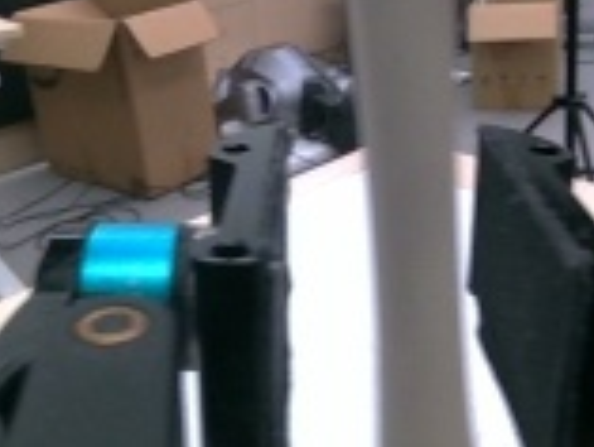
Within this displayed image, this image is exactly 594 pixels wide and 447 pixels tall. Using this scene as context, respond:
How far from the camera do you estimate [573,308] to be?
0.07 m

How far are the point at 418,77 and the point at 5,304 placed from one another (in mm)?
479

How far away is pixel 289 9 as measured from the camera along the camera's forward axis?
317.8cm

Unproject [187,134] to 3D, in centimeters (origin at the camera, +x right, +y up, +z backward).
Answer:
(-31.7, 26.0, -236.4)

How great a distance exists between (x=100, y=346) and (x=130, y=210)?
224.2 cm

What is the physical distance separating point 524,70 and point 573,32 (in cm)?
107.5

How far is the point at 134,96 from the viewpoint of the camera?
2193 mm

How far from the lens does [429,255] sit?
8.7 cm

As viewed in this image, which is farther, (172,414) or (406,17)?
(406,17)

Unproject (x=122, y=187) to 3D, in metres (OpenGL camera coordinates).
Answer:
(-0.508, 0.108, -2.397)

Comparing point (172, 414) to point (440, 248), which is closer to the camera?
point (172, 414)

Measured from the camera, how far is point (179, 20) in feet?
7.19

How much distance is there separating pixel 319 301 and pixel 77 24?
186.5 cm

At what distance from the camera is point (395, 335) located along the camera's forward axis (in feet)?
0.29

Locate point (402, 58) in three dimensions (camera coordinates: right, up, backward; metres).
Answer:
(0.011, 0.017, -0.086)

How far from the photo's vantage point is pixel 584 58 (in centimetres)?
322.7

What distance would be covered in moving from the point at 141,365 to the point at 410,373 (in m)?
0.03

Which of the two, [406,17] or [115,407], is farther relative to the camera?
[406,17]

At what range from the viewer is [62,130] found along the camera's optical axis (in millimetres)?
2469

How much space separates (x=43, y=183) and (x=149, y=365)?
8.403 feet

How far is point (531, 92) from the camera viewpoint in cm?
265.0
